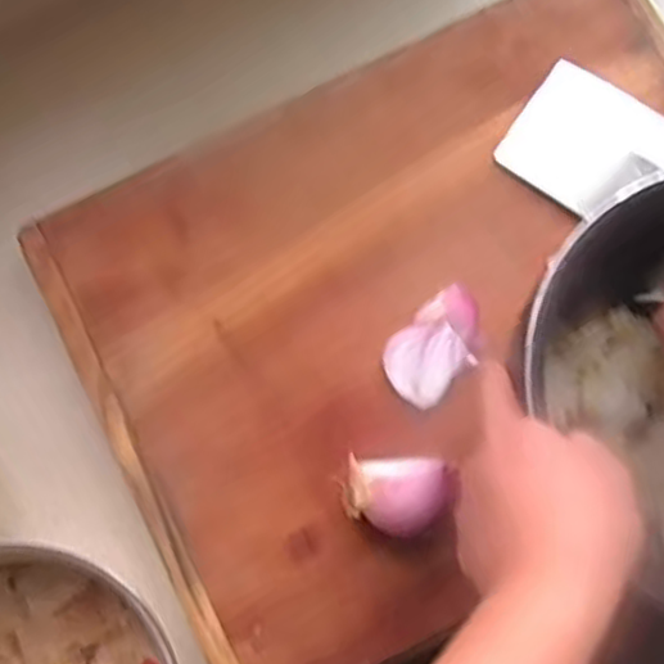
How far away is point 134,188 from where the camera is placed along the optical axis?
23.45 inches

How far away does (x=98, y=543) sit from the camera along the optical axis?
57.9cm

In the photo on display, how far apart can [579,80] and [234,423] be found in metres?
0.351

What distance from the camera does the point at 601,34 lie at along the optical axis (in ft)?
2.060

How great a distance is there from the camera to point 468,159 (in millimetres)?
618

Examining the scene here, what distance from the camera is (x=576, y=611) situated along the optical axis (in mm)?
346

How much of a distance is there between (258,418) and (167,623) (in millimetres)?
146

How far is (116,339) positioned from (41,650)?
19.8 centimetres

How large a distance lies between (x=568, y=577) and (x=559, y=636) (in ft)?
0.090

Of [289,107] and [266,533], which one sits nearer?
[266,533]

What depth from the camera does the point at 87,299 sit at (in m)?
0.583

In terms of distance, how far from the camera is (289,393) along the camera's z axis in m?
0.582

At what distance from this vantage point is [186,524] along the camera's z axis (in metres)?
0.559

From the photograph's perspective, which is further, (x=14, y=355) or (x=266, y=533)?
(x=14, y=355)

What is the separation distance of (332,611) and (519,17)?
44.2cm

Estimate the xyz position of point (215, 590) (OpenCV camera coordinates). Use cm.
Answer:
(-7.5, 16.5, 55.4)

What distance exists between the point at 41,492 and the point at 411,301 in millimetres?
289

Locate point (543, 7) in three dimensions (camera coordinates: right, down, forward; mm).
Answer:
(157, -241, 630)

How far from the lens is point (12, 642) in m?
0.524

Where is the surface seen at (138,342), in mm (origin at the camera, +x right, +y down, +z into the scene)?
(-132, 7, 579)

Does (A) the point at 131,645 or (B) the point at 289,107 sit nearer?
(A) the point at 131,645
